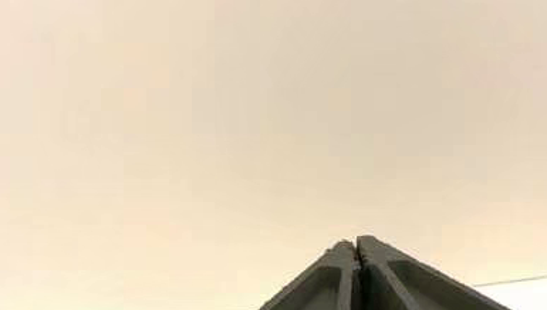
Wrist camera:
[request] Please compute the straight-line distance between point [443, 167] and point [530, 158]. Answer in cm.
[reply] approx. 12.6 cm
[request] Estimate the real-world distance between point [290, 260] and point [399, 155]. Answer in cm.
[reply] approx. 19.0 cm
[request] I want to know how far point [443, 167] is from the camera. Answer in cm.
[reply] approx. 76.8 cm
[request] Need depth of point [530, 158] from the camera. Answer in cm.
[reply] approx. 79.1 cm
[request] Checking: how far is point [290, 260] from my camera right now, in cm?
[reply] approx. 77.4 cm
